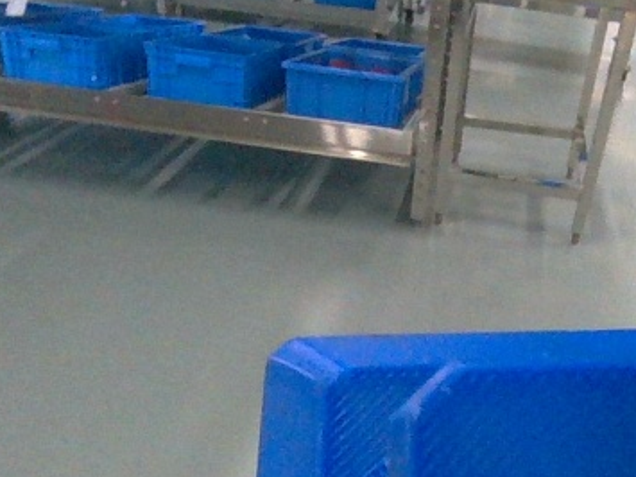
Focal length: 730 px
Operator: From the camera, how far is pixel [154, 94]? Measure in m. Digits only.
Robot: 2.372
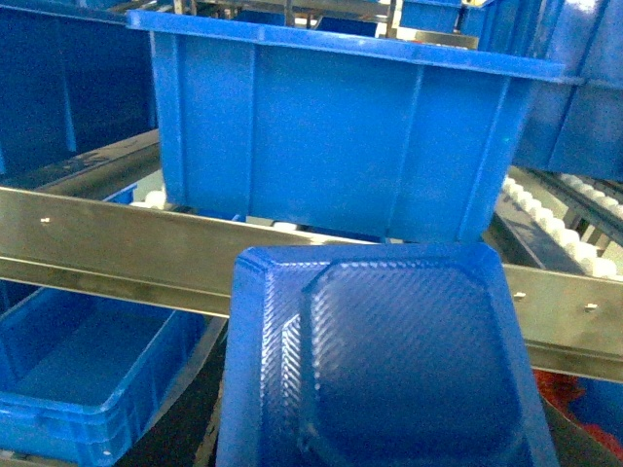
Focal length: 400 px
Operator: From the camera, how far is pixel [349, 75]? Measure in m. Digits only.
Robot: 0.313
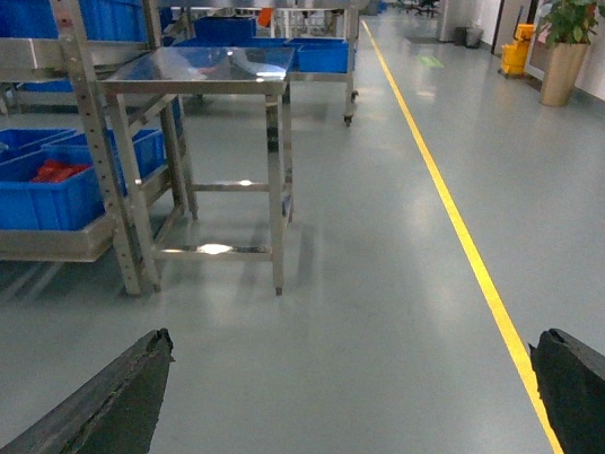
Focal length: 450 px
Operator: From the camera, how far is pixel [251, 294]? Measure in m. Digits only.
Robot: 1.711
